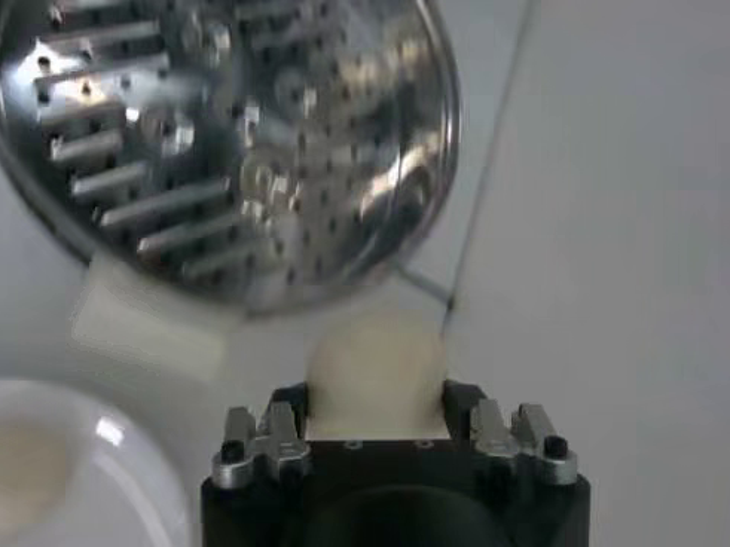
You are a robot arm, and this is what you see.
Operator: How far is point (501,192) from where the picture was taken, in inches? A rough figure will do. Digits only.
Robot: 25
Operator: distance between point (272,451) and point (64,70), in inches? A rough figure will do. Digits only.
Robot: 11
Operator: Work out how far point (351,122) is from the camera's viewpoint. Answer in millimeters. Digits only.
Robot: 395
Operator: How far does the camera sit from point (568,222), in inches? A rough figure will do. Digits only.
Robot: 26
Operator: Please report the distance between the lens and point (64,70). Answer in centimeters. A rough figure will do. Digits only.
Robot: 30
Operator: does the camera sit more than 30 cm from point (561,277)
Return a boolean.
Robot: True
